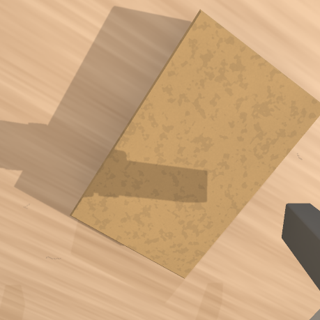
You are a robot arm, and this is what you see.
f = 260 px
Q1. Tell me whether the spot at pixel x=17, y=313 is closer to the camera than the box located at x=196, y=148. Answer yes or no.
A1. No.

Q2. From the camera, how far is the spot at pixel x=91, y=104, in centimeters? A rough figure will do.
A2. 13cm.

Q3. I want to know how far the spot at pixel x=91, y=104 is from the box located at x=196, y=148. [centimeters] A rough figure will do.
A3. 6cm.

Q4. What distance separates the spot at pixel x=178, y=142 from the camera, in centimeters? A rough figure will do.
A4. 11cm.

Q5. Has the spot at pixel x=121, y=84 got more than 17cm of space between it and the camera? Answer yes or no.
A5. No.

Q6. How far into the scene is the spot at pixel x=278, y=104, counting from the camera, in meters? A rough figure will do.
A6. 0.10m.

